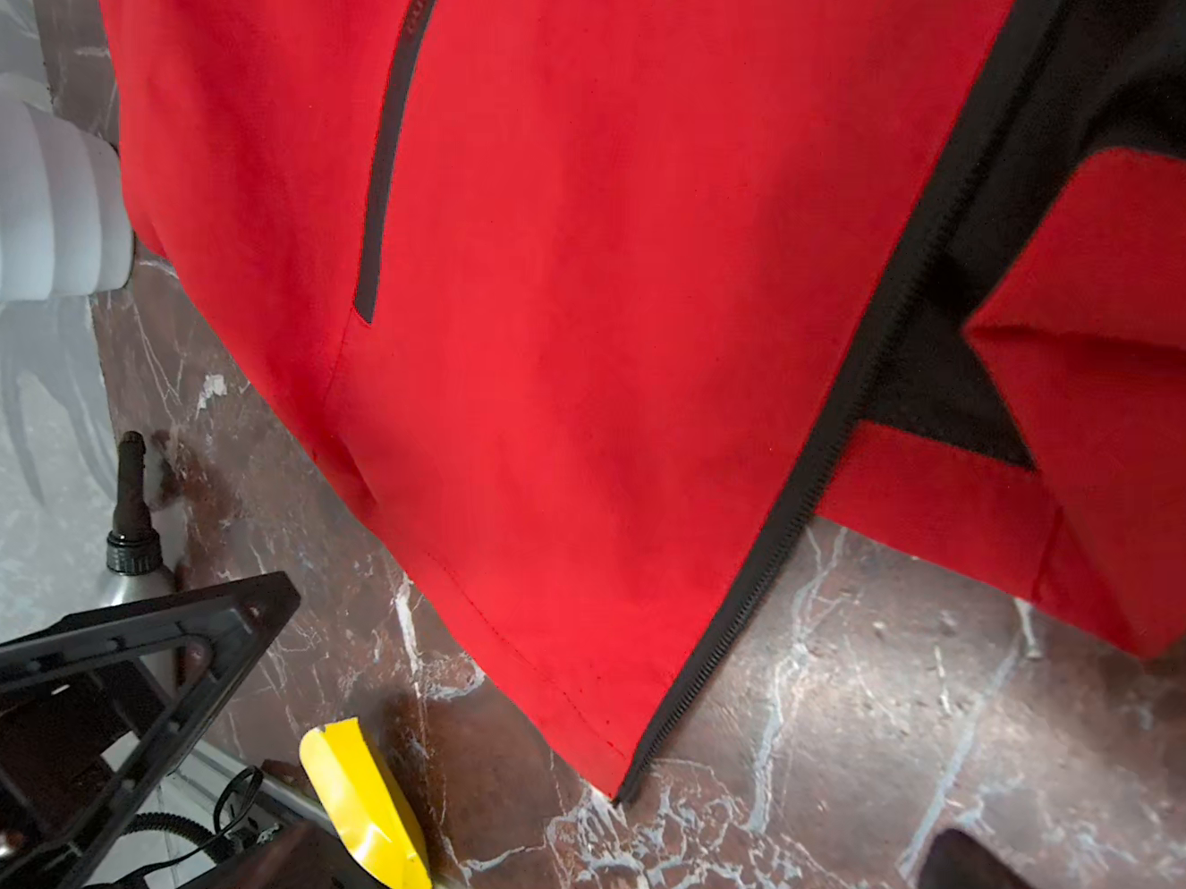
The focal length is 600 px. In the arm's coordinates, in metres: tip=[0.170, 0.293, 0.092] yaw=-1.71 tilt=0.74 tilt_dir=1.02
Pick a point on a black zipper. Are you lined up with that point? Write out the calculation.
Black zipper: at (1034, 20)
Where the gripper would land if lowered vertically: (810, 668)
Offset right in the image: about 0.035 m
Offset up in the image: about 0.123 m
Image right, in the arm's axes = (cos(yaw), sin(yaw)) = (cos(-1.71), sin(-1.71)) = (-0.139, -0.990)
Image up, in the arm's axes = (-sin(yaw), cos(yaw)) = (0.990, -0.139)
Move = offset right * image right + offset up * image up = 0.035 * (-0.139, -0.990) + 0.123 * (0.990, -0.139) = (0.117, -0.052) m
New position = tip + move = (0.170, 0.293) + (0.117, -0.052) = (0.287, 0.241) m
Length of the move = sqrt(0.117^2 + (-0.052)^2) = 0.128 m
Lined up (within 0.02 m)? 0.128 >= 0.02, so no
